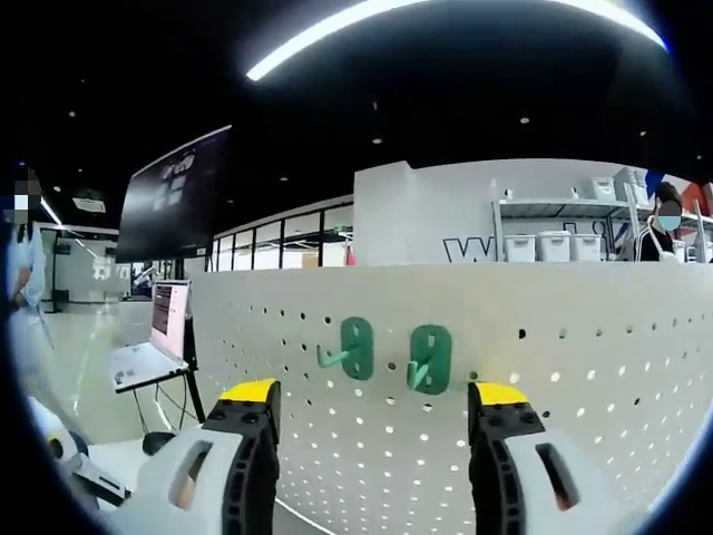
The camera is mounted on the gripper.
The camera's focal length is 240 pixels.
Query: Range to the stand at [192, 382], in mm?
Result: about 573 mm
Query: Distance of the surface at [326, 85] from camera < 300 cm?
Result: yep
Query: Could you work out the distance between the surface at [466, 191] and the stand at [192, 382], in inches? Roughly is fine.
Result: about 110 in
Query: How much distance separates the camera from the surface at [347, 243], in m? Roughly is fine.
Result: about 3.62 m
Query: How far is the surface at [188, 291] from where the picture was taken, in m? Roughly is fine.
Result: about 0.53 m
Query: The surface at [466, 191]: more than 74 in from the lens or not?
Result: yep
